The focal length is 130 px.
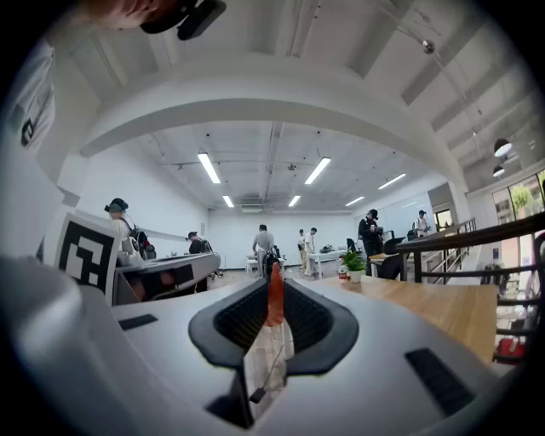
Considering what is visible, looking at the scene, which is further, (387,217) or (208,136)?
(387,217)

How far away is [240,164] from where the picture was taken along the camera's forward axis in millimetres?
3615

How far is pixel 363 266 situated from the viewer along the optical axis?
0.924 m

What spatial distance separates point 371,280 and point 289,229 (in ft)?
18.476

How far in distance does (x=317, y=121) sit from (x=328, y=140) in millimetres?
2551

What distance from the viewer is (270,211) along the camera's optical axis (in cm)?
644.7

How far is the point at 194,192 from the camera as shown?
470.6 centimetres

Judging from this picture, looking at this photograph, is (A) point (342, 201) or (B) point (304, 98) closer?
(B) point (304, 98)

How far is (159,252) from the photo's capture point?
2734mm

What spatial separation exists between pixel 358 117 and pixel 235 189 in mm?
4837

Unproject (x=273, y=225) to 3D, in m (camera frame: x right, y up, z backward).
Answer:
(-0.146, -0.410, -6.484)

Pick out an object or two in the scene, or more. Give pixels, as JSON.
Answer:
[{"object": "shrimp", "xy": [275, 300]}]

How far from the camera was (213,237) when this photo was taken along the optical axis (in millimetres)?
6059

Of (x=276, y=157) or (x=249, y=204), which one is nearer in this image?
(x=276, y=157)

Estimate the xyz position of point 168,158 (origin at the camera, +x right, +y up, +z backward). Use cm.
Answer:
(-303.4, 163.3, -280.8)

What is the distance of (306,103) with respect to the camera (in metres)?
0.835

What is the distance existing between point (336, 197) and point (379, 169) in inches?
112.45

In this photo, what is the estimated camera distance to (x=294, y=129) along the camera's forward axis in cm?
269.9
